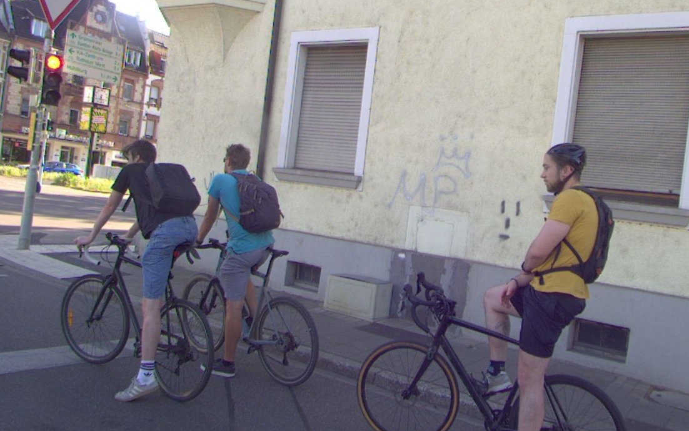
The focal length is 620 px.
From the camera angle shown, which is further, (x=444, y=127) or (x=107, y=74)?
(x=107, y=74)

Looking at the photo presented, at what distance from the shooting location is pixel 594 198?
3.45 meters

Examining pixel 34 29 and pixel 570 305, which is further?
pixel 34 29

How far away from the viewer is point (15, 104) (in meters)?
58.1

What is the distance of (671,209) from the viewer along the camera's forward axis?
597 centimetres

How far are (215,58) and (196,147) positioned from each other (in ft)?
4.57

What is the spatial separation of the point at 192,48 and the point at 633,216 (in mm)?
7241

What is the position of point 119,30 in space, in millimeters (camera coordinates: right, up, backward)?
(-23967, 19105, -68441)

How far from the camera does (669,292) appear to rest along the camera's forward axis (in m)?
5.90

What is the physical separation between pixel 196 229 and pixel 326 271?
3.91 metres

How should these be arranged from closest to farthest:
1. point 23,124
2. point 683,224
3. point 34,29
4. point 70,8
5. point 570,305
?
point 570,305 < point 683,224 < point 70,8 < point 23,124 < point 34,29

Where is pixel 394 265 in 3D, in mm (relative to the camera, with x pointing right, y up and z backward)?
(633, -604, -7699)

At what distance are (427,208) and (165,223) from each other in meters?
3.87

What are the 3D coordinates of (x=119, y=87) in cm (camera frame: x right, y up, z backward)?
(-399, 221, -1142)

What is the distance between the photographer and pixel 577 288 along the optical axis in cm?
337

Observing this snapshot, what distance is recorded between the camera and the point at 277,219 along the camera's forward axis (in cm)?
508

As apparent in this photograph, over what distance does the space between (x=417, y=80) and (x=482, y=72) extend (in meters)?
0.85

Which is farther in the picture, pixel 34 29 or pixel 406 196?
pixel 34 29

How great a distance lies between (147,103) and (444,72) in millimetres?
66036

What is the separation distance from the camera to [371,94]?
26.7 feet

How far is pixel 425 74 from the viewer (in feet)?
25.1

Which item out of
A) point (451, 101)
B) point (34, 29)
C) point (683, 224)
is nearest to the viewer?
point (683, 224)

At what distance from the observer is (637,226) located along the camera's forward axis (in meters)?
6.11
